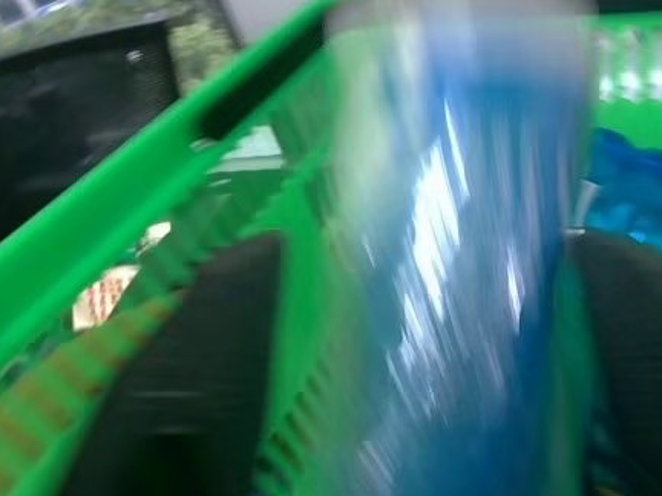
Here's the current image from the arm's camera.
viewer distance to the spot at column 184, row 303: 90 mm
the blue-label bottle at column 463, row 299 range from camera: 97 mm
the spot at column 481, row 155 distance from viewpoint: 103 mm
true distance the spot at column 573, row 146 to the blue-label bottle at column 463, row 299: 37 mm
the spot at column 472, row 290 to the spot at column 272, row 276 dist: 33 mm
